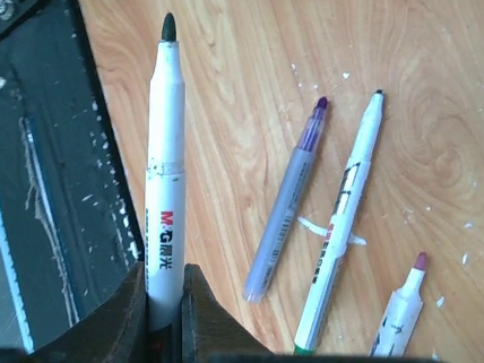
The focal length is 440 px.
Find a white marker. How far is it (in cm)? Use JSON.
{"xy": [403, 310], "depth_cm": 18.6}
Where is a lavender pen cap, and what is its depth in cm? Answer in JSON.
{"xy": [308, 141], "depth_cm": 20.6}
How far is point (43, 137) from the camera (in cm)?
31.1
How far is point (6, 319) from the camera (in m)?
0.343
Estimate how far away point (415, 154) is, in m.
0.189
